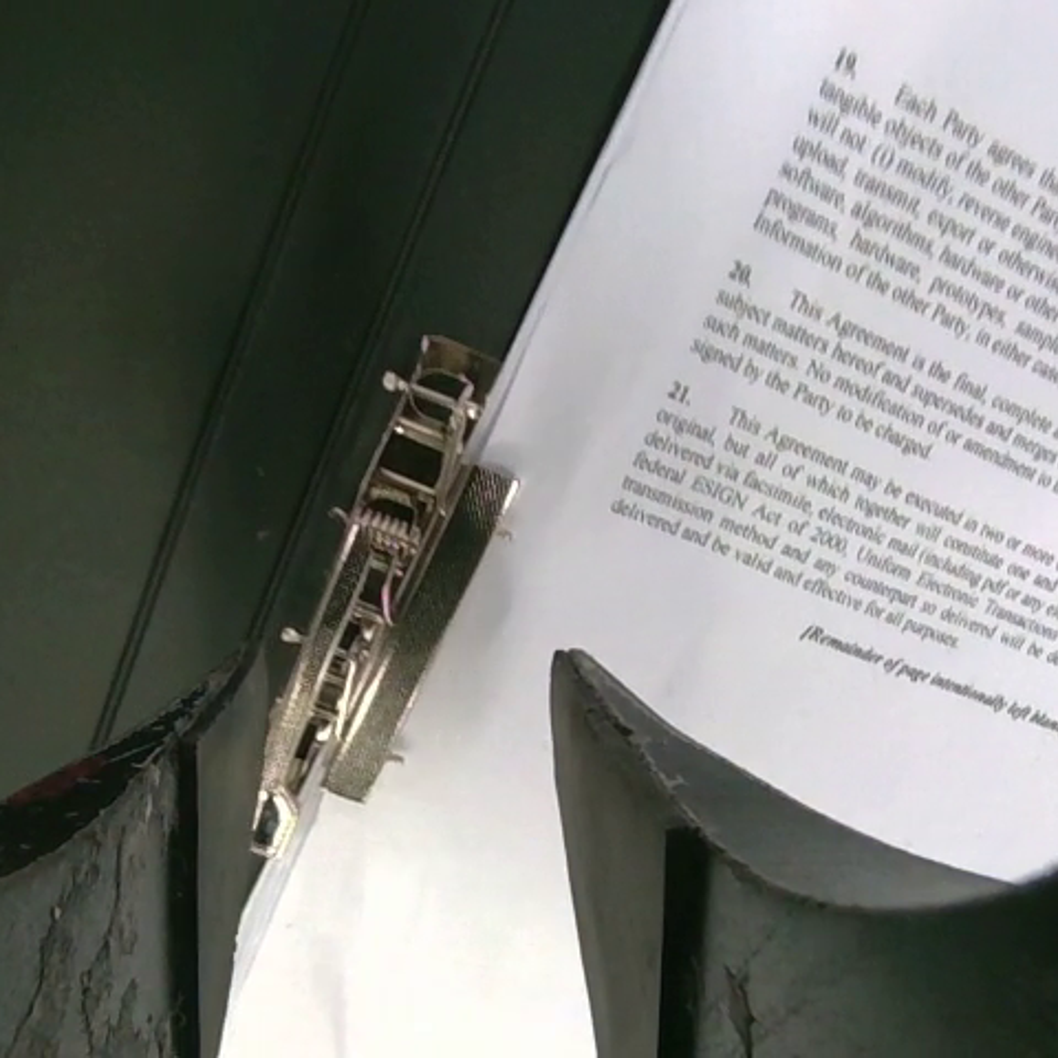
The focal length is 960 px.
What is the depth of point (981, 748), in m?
0.199
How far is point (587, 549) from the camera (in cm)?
17.4
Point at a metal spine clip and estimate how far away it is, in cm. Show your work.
Location: (428, 508)
Edge pixels: (284, 849), (482, 354)
Apparent size = sqrt((482 - 284)^2 + (849 - 354)^2) = 533 px
Real size: about 10.1 cm
Distance = focal length * real size / apparent size = 960 * 10.1 / 533 = 18.2 cm
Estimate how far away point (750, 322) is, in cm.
16.3
